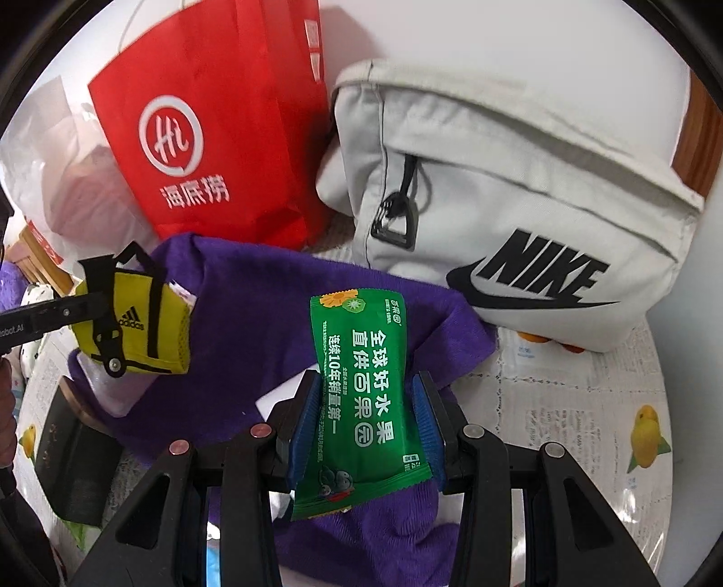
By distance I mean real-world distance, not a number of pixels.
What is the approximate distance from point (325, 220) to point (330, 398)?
211 mm

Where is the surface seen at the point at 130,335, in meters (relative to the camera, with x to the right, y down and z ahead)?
(-0.172, 0.021, 0.147)

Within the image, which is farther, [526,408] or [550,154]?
[526,408]

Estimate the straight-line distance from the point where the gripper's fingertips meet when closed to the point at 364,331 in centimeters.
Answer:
2.6

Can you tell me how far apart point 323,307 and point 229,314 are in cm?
13.4

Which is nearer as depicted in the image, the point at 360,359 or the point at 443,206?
the point at 360,359

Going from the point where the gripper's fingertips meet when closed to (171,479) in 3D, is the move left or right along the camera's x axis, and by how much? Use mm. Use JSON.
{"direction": "left", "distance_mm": 52}

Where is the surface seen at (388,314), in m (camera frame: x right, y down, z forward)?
(0.011, 0.004, 0.146)

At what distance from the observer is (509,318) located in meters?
0.195

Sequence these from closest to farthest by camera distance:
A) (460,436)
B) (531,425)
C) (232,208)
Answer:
(460,436) → (531,425) → (232,208)

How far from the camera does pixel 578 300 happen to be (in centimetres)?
16.0

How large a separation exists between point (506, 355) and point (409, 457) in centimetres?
14.2

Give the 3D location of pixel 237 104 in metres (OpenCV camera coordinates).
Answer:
(-0.097, -0.151, 0.149)

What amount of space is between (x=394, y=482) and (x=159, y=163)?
0.314m

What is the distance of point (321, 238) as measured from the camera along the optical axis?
0.932ft

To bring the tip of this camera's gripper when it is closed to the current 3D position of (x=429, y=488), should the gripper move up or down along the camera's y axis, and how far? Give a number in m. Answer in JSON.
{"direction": "down", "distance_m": 0.061}

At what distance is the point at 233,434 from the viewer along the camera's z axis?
0.169 metres

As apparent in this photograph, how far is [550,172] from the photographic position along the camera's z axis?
0.129 m

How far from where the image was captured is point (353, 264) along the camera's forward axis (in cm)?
21.9

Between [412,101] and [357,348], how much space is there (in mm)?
145

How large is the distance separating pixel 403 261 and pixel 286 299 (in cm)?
10.7

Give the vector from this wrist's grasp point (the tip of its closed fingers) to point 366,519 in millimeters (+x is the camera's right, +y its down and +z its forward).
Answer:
(-2, 89, 1)

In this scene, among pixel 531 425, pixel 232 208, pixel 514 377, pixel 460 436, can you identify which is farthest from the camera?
pixel 232 208

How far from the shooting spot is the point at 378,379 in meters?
0.118

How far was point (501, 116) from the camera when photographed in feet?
0.390

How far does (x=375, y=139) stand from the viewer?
0.533 feet

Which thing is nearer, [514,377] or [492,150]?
[492,150]
